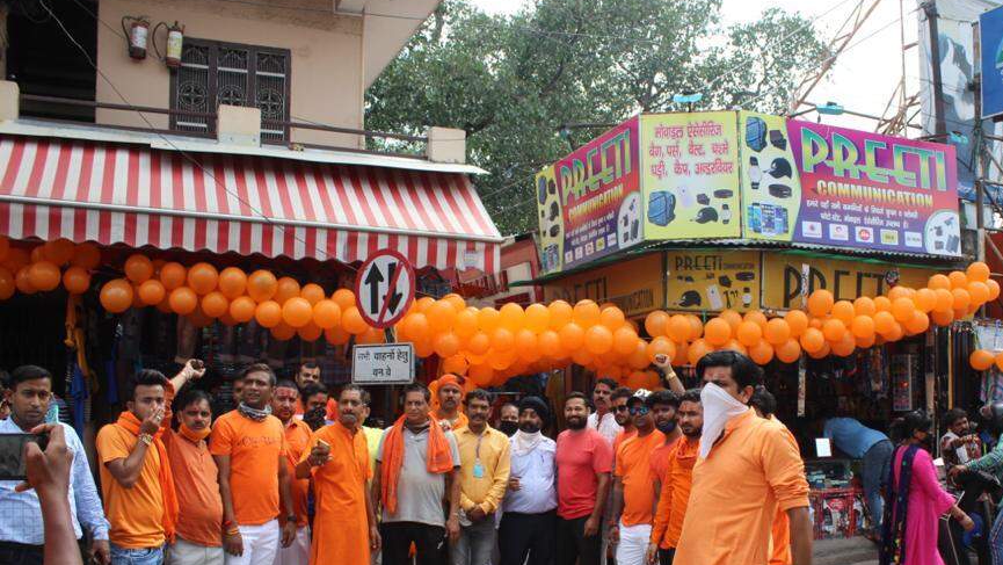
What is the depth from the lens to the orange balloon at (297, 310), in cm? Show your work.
Edges: (297, 296), (297, 328)
True size across the line of sight ≈ 29.7 cm
Size in pixels = 328 - 296 = 32 px
Focal length ≈ 960 px
Depth = focal length · true size / size in pixels = 960 · 29.7 / 32 = 891.0 cm
